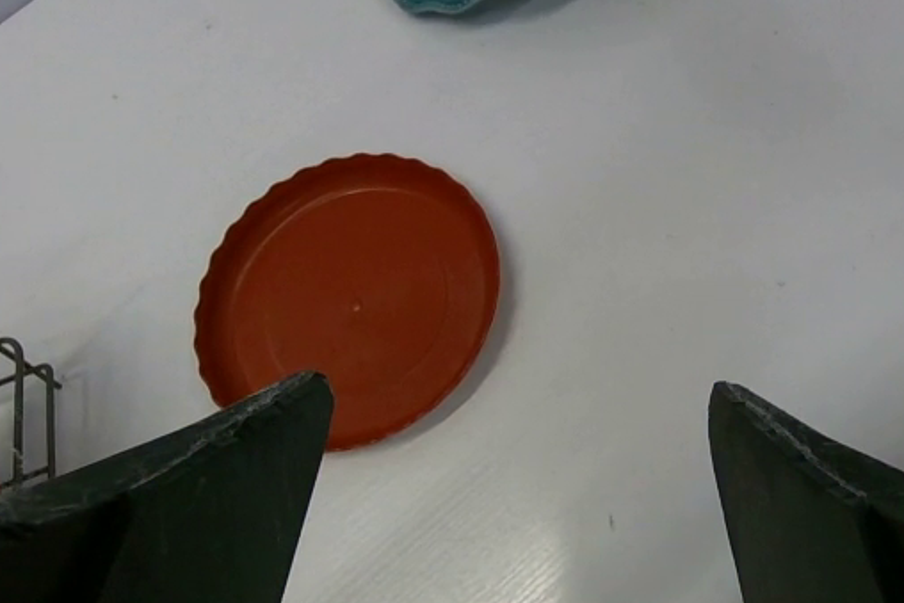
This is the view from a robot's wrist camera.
### Along the gripper's pointing direction, how far is the fingertip plane from the rack at (8, 399)?
A: 3.1 cm B: 13.5 cm C: 1.5 cm D: 6.4 cm
B

### side-to-side offset of the rack at (8, 399) from fingertips
A: left by 30.8 cm B: right by 30.8 cm
A

